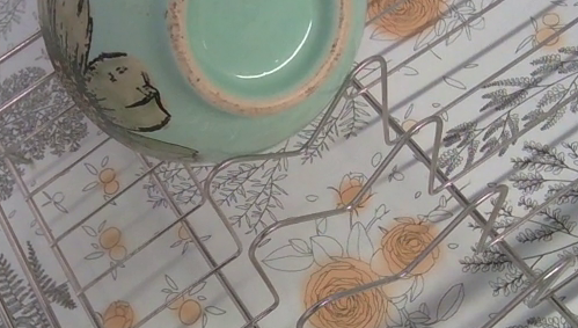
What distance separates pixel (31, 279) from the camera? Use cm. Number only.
25.3
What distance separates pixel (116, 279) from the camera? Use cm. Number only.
25.5
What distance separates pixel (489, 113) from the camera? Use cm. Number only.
28.1
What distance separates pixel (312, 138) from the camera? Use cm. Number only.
27.6
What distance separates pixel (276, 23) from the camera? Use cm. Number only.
14.2
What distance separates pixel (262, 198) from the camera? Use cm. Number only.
26.8
